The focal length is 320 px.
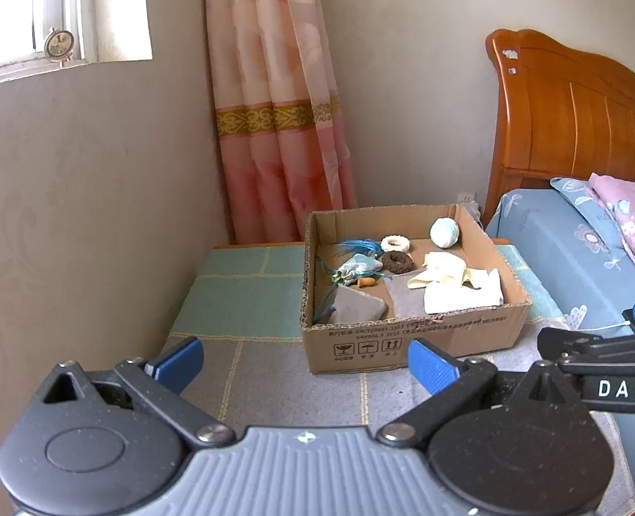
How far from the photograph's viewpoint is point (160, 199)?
43.3cm

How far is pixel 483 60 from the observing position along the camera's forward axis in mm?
888

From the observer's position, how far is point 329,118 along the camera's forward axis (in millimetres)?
740

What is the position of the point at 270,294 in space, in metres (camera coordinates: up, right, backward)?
(-0.052, -0.066, -0.443)

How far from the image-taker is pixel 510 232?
3.104ft

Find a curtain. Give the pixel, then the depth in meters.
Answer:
[280, 121], 0.672 meters

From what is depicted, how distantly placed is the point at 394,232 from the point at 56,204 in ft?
1.549

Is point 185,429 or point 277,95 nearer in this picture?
point 185,429

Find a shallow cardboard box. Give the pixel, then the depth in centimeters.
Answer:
(380, 357), 31.3 centimeters

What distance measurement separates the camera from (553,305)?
37.4 cm

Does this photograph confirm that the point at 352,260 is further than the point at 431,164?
No

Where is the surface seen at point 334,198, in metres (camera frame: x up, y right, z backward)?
(0.156, 0.045, -0.818)

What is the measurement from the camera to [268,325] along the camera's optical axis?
15.56 inches

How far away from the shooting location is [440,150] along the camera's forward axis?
110.8 cm

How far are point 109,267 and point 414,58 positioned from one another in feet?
3.643

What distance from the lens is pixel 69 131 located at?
223 millimetres

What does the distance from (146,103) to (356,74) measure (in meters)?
0.811

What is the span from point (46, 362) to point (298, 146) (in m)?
0.661

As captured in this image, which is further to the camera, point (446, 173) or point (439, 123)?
point (446, 173)
